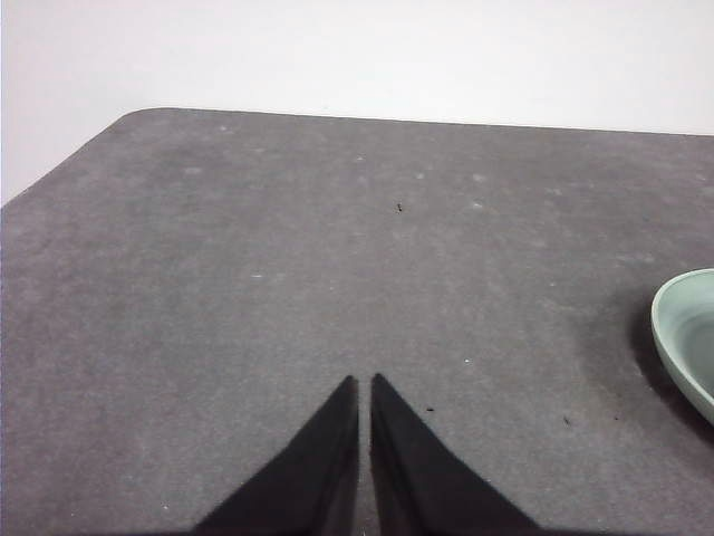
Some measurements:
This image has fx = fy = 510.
1. I'd like the distance from the camera to point x=291, y=123.
[a] 1.301 m [b] 0.658 m
[b] 0.658 m
2. I'd like the distance from the camera to point x=648, y=132.
[a] 0.385 m [b] 2.337 m [c] 0.702 m [d] 1.281 m
[c] 0.702 m
3. I'd like the distance from the camera to point x=30, y=420.
[a] 0.148 m [b] 0.425 m [c] 0.251 m [d] 0.087 m
[c] 0.251 m
4. I'd like the distance from the camera to point x=266, y=162.
[a] 0.543 m [b] 1.988 m [c] 1.290 m [d] 0.837 m
[a] 0.543 m
5. I'd like the distance from the camera to point x=230, y=288.
[a] 0.351 m [b] 0.228 m
[a] 0.351 m
